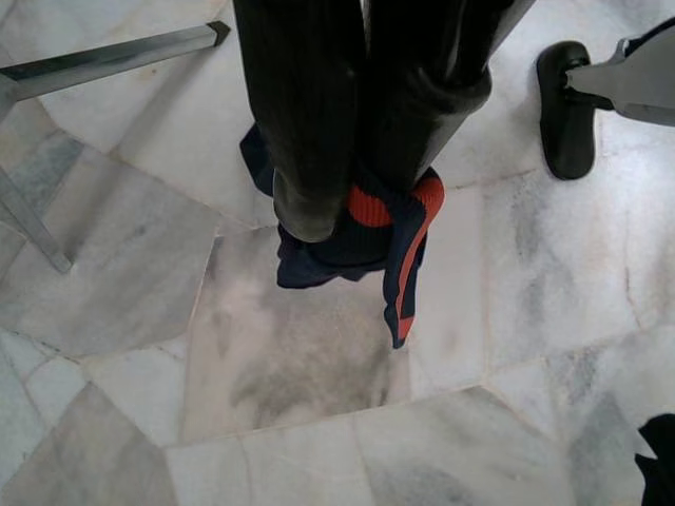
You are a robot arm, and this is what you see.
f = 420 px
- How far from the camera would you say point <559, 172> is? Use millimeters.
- 578 mm
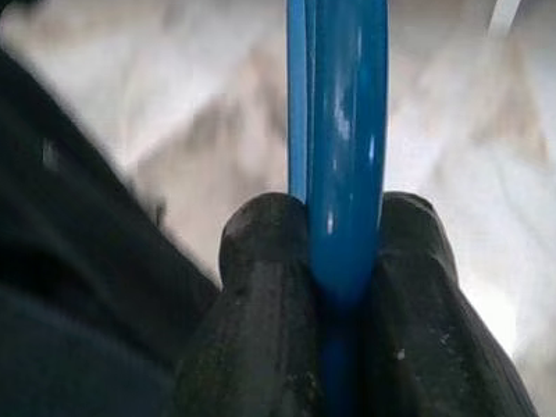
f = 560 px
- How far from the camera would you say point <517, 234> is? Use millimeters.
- 796 mm
